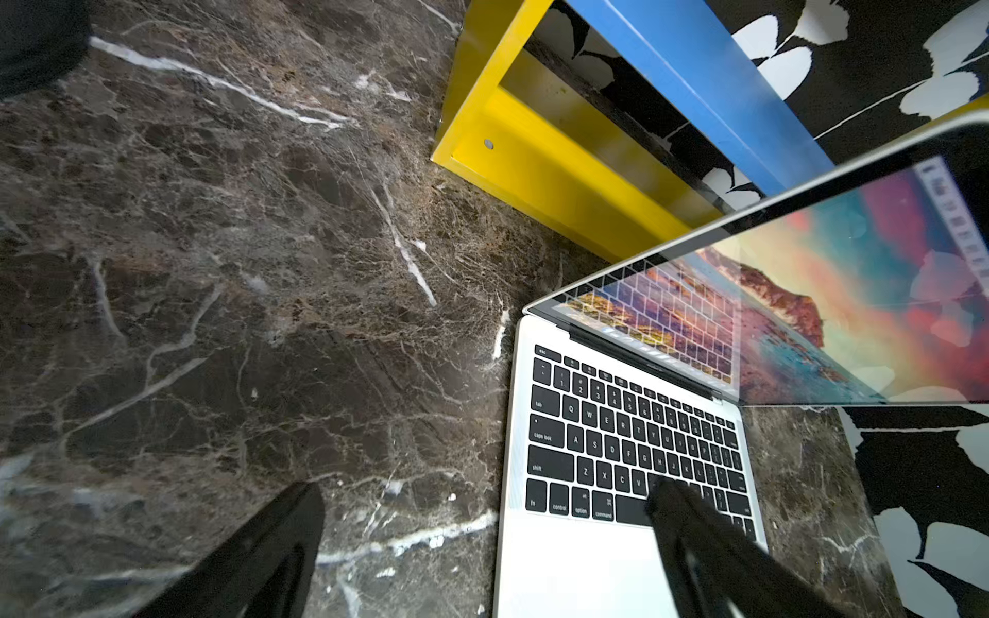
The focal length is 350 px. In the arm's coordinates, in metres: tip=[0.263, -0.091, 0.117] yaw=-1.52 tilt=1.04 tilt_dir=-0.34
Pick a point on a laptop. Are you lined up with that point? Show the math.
Laptop: at (562, 567)
Spot straight below the gripper: (373, 489)
Gap right in the picture ≈ 0.116 m
Gap up in the picture ≈ -0.041 m
Picture right, in the arm's axes = (cos(yaw), sin(yaw)) = (cos(-1.52), sin(-1.52)) = (0.051, -0.999)
Picture up, in the arm's axes = (-sin(yaw), cos(yaw)) = (0.999, 0.051)
Move = gap right × picture right + gap up × picture up = 0.116 × (0.051, -0.999) + (-0.041) × (0.999, 0.051) = (-0.035, -0.118) m
Target = tip + move = (0.263, -0.091) + (-0.035, -0.118) = (0.228, -0.209) m
Distance to move = √((-0.035)² + (-0.118)²) = 0.123 m
Lined up (within 0.02 m)? 0.123 ≥ 0.02, so no
